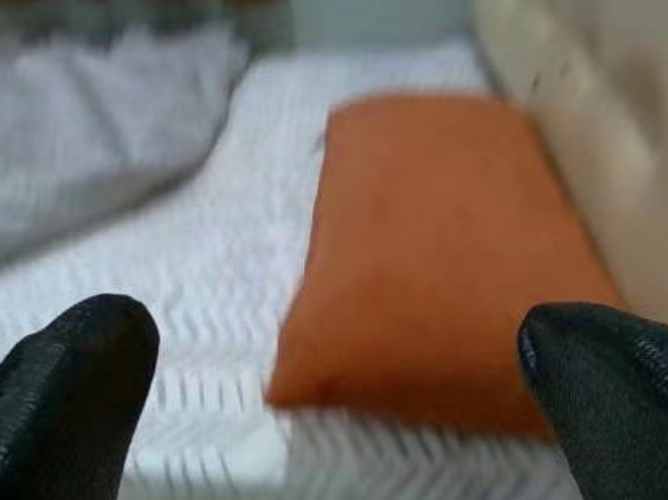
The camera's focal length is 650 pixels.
**Question:** Point (545, 263) is less than 70 centimetres from camera, true? (Y/N)
**Answer:** Y

**Question:** need distance the orange pillow at (444, 252) to point (534, 342)
Give it in cm.
**Answer:** 34.8

**Question:** distance camera point (140, 199)
Give it in cm.
**Answer:** 74.5

**Question:** For this photo, is point (534, 342) or the orange pillow at (444, 252) closer to the camera?
**Answer:** point (534, 342)

**Question:** Depth to point (250, 69), please. Give it in cm.
**Answer:** 115.7

**Question:** Need the camera-distance difference: point (575, 64) minus point (617, 374). Give it in cm.
**Answer:** 53.7

**Question:** Point (556, 483) — depth, in cm?
**Answer:** 44.9

